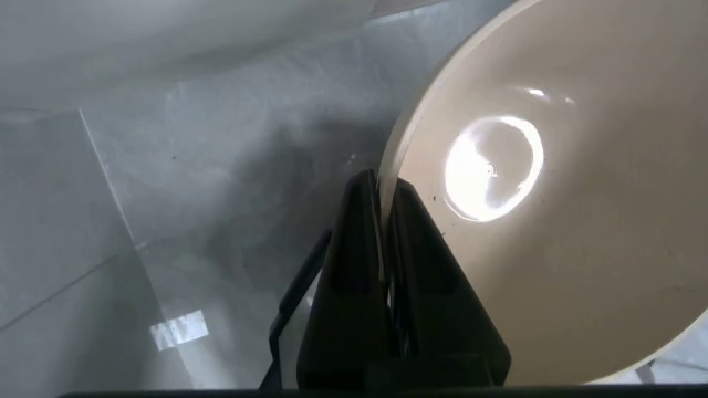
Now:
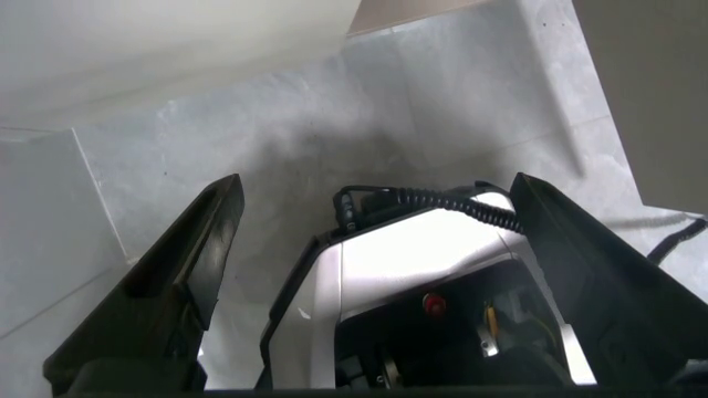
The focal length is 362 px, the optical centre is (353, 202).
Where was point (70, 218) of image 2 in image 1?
[76, 202]
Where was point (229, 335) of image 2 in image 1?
[236, 324]
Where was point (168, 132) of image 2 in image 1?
[177, 115]
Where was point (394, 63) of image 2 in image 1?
[413, 48]
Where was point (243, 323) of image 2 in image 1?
[251, 312]
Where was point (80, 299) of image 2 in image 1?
[86, 285]
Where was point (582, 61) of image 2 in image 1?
hidden
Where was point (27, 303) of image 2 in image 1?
[32, 290]
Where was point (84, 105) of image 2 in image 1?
[90, 85]
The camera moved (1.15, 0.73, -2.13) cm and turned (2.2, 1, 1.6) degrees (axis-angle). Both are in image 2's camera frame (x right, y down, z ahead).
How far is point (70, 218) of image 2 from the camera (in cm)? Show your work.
Match in image 1: (76, 202)
Lens distortion: small
Without the rotation = (76, 202) rotated by (-2.2, -1, -1.6) degrees = (66, 224)
Parallax in y = 224 - 218 = 6 px, too small to triangulate
Depth: about 50.5 cm
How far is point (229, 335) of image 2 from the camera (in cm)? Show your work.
Match in image 1: (236, 324)
Lens distortion: small
Without the rotation = (236, 324) rotated by (-2.2, -1, -1.6) degrees = (231, 344)
Parallax in y = 344 - 335 = 9 px, too small to triangulate
Depth: about 66.7 cm
